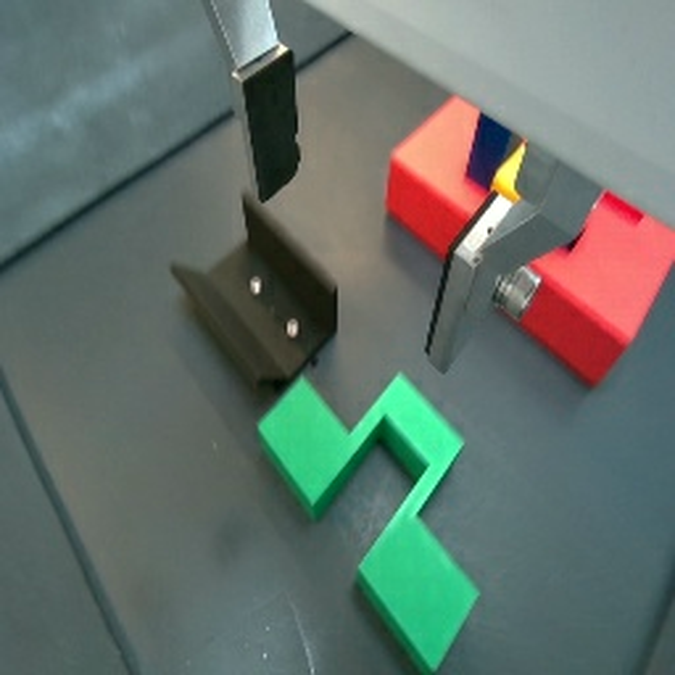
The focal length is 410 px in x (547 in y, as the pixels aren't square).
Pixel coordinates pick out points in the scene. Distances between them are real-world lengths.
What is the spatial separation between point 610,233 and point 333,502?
287 millimetres

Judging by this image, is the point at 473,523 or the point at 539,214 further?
the point at 473,523

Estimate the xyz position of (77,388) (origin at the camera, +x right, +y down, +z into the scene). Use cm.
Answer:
(-21.1, 3.3, 34.0)

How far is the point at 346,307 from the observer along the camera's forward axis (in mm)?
378

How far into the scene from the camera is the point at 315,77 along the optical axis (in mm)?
541

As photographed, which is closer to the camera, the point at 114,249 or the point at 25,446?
the point at 25,446

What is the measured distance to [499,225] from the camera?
10.7cm

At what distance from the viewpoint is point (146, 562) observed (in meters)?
0.28

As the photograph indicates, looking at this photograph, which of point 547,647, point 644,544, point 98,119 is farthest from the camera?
point 98,119

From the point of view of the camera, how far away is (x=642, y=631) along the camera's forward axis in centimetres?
26.6

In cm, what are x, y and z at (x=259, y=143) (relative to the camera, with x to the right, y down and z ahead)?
(-2.8, -5.8, 16.5)

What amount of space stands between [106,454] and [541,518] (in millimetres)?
329

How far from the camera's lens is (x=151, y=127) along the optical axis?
0.46m

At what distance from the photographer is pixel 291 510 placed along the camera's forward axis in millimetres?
298

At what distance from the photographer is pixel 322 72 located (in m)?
0.55

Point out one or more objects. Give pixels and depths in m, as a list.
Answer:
- floor (375, 504): 0.301 m

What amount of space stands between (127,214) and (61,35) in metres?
0.15

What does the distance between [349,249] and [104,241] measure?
9.75 inches
